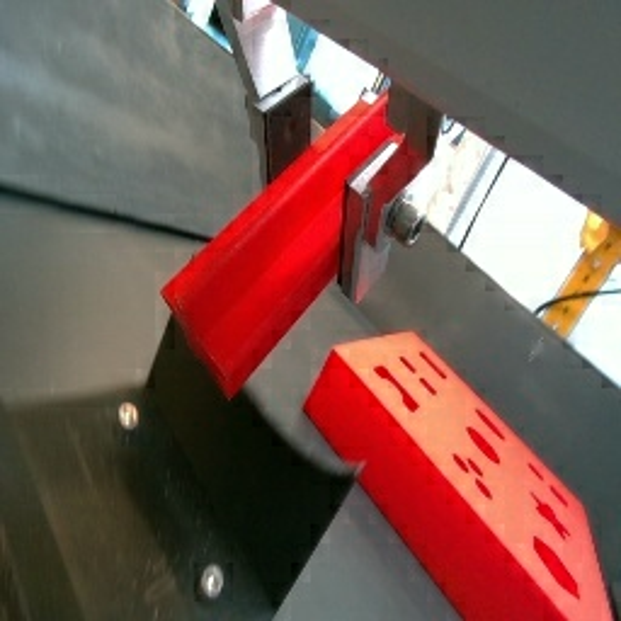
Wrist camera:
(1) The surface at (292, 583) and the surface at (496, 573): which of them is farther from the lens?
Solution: The surface at (496, 573) is further away.
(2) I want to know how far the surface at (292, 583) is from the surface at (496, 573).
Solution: 0.153 m
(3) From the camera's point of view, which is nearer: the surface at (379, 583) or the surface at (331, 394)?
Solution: The surface at (379, 583) is the nearer one.
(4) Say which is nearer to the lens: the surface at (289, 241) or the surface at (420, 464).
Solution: The surface at (289, 241) is closest.
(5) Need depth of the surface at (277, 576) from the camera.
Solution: Somewhere near 0.170 m.
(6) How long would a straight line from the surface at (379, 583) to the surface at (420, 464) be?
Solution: approx 0.067 m
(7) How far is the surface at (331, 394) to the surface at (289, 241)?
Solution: They're about 0.193 m apart.
